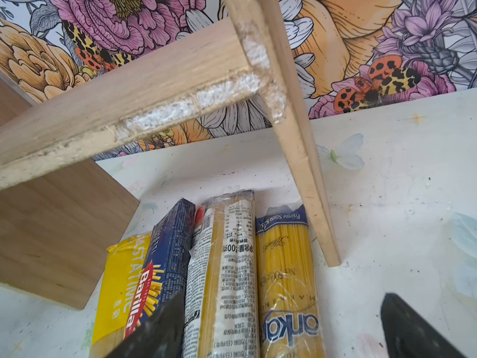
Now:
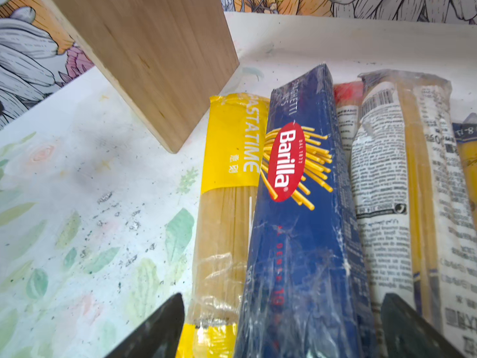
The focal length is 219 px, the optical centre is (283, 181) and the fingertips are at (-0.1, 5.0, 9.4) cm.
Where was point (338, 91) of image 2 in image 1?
[198, 213]
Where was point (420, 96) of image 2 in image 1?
[227, 214]
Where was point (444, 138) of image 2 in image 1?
[239, 242]
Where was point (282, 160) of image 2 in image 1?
[136, 301]
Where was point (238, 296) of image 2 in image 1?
out of view
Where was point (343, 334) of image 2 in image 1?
out of view
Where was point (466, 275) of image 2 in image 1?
[231, 347]
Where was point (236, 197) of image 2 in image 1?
[115, 340]
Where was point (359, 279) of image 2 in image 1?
out of view
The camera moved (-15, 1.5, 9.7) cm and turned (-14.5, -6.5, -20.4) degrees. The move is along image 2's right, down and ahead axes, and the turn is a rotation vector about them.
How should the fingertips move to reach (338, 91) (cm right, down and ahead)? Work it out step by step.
Same point in image 1: (198, 213)
Lens distortion: small
Without the rotation = (198, 213) rotated by (14.5, 6.5, 20.4) degrees = (228, 132)
Disparity in x = 228 - 338 = -110 px
Pixels from centre = 228 - 283 = -55 px
Depth = (focal length * move right - pixels from centre * move ahead) / disparity = (219 * (-15) - (-55) * 9.7) / (-110) = (-3285 - (-533.5)) / (-110) = -2751.5 / (-110) = 25.0 cm
Right of the camera ≈ 6.3 cm
Down from the camera ≈ -9.6 cm
Offset = (right, down, depth) - fingertips = (6.3, -9.6, 25.0) - (-0.1, 5.0, 9.4) = (6.4, -14.6, 15.6) cm
Between the fingers? no
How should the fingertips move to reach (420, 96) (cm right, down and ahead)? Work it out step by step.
Same point in image 1: (227, 214)
Lens distortion: small
Without the rotation = (227, 214) rotated by (14.5, 6.5, 20.4) degrees = (254, 142)
Disparity in x = 254 - 420 = -166 px
Pixels from centre = 254 - 283 = -29 px
Depth = (focal length * move right - pixels from centre * move ahead) / disparity = (219 * (-15) - (-29) * 9.7) / (-166) = (-3285 - (-281.3)) / (-166) = -3003.7 / (-166) = 18.1 cm
Right of the camera ≈ 11.4 cm
Down from the camera ≈ -6.6 cm
Offset = (right, down, depth) - fingertips = (11.4, -6.6, 18.1) - (-0.1, 5.0, 9.4) = (11.5, -11.6, 8.7) cm
Between the fingers? no
